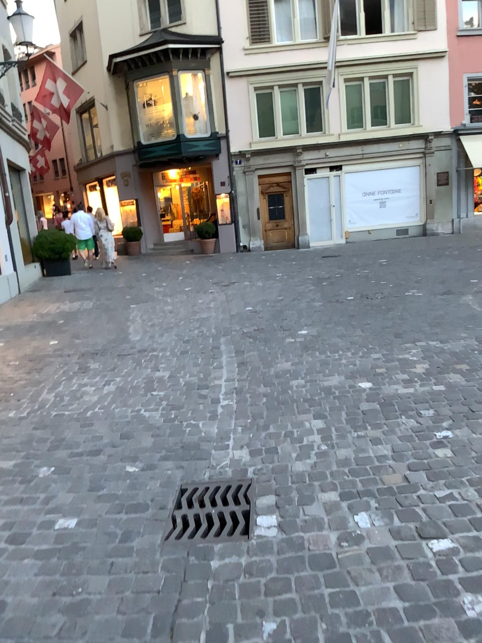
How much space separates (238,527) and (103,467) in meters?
0.97

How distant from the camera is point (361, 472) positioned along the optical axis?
262 centimetres

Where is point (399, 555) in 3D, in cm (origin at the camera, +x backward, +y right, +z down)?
(-198, 59, 89)

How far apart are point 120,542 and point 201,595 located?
0.50 m

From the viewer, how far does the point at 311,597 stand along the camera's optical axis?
182 centimetres

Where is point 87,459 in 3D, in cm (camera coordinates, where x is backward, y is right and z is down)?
(-302, -86, 82)

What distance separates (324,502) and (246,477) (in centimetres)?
49

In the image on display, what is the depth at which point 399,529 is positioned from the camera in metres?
2.12

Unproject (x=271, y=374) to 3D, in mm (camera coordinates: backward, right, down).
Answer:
(-4289, 250, 478)

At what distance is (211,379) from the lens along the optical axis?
4309mm

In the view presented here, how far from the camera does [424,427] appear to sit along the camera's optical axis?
3.02 metres

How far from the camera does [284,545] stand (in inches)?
83.7

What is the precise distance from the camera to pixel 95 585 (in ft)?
6.49

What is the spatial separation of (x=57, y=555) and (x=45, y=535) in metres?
0.18

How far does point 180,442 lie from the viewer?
3213 millimetres

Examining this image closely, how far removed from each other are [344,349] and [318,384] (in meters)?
0.86

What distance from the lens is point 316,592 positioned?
1837 millimetres
